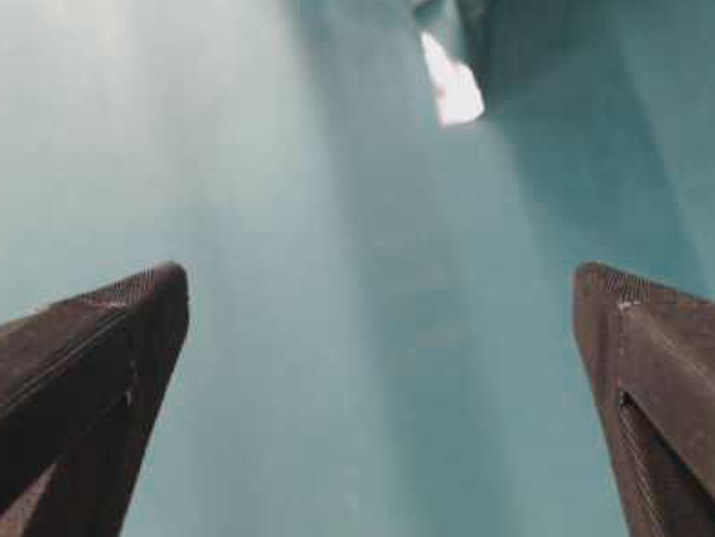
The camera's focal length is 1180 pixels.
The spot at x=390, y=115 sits 40.9 cm from the camera.
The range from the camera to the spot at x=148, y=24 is 43.8 cm.
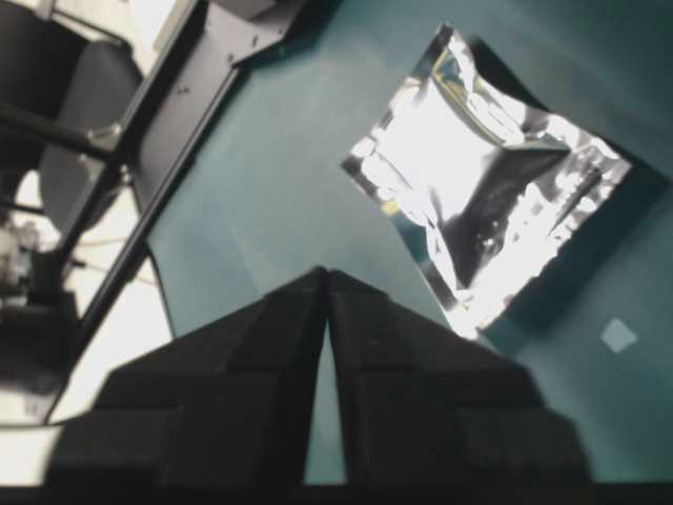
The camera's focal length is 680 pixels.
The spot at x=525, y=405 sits 8.0 cm from the camera.
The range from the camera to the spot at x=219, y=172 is 64.0 cm.
